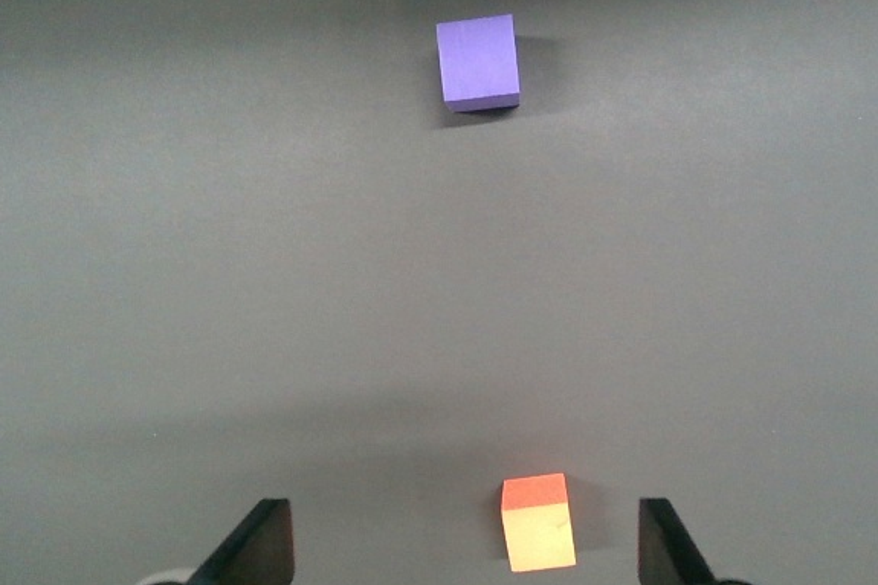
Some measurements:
To reach the orange block at (538, 529), which vertical direction in the picture must the purple block at (477, 48) travel?
down
Check this for me: is the orange block at (538, 529) narrower than 8 centimetres?
yes
Is the purple block at (477, 48) too wide for the fingers, given they open to 9 centimetres?
no
